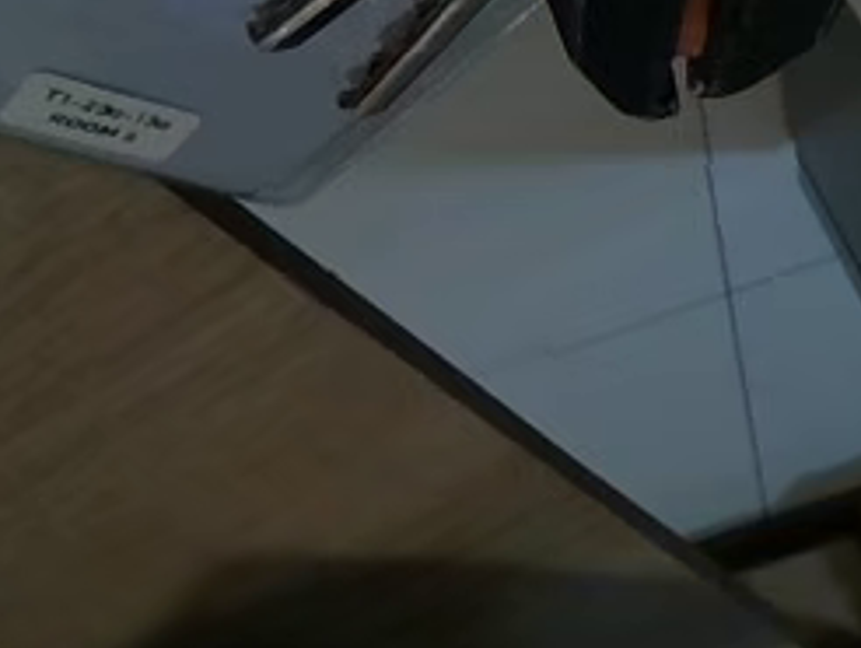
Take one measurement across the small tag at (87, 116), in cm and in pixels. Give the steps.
Actual size ≈ 2.1 cm
Edge pixels: (12, 96), (184, 143)
Apparent size = √((184 - 12)² + (143 - 96)²) = 178 px
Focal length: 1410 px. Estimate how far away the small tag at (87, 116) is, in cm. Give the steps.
Distance from the camera = focal length × actual size / apparent size = 1410 × 2.1 / 178 = 16.6 cm
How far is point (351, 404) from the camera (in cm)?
23.7
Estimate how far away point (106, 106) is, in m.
0.17
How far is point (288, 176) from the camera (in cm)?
18.7
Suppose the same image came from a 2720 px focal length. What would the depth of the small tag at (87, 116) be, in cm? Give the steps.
Distance from the camera = focal length × actual size / apparent size = 2720 × 2.1 / 178 = 32.1 cm
